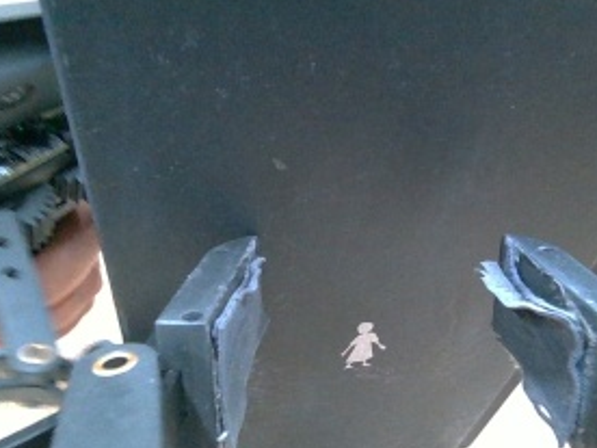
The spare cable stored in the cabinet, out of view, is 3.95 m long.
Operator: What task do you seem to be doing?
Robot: I seem to be reaching towards a dark, flat object with the gripper, perhaps to grasp it.
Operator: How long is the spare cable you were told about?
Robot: The spare cable is 3.95 m long.
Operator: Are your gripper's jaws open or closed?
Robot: Open, spread apart
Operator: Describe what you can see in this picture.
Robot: Two gripper jaws with frayed, peeling pads are in front of a dark, flat panel or cover that has a small pale figure printed on it.
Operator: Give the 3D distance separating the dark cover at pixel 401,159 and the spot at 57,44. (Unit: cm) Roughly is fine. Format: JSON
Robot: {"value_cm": 7}
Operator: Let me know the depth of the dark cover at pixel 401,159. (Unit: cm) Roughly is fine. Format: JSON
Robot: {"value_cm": 11}
